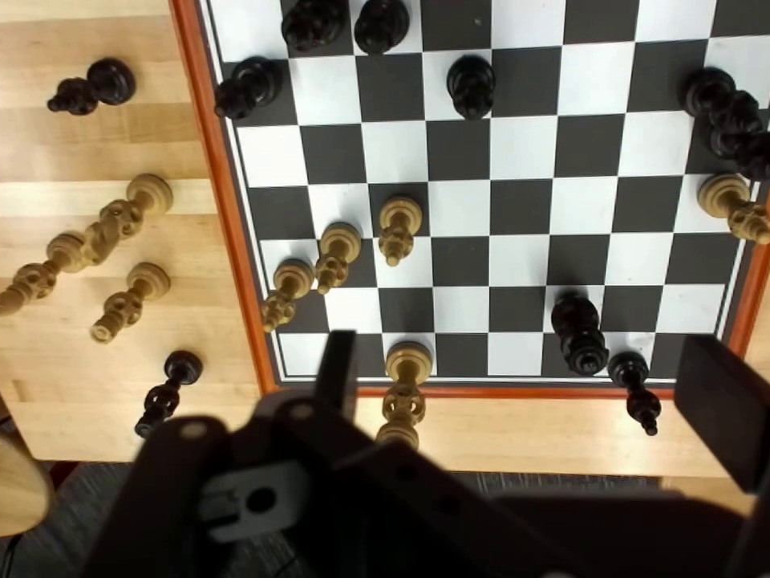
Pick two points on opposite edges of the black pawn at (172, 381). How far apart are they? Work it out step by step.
Physical size ≈ 7.9 cm
Edges: (136, 433), (193, 353)
Apparent size = √((193 - 136)² + (433 - 353)²) = 98 px
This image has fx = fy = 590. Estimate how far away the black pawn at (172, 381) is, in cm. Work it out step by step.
Depth = focal length × physical size / apparent size = 590 × 7.9 / 98 = 47.6 cm
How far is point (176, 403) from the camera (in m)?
0.463
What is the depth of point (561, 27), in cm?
32.9
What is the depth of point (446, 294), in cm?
42.5
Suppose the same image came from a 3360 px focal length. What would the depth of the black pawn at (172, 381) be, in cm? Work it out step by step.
Depth = focal length × physical size / apparent size = 3360 × 7.9 / 98 = 270.9 cm
